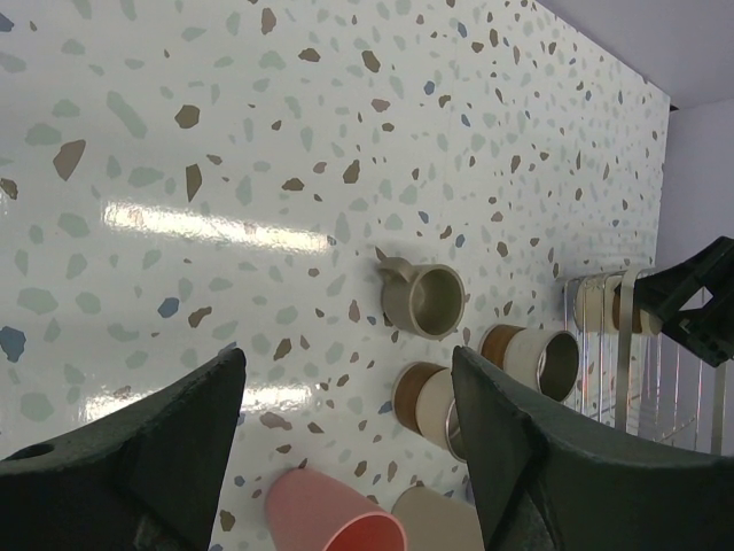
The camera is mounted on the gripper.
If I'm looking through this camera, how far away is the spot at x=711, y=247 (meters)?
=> 0.443
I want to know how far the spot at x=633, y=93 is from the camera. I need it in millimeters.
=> 675
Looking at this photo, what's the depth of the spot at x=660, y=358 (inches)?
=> 30.8
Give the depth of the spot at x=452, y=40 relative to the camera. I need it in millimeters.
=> 454
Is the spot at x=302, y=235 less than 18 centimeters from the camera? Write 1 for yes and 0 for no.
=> 0
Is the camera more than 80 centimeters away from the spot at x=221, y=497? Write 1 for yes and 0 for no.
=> 0
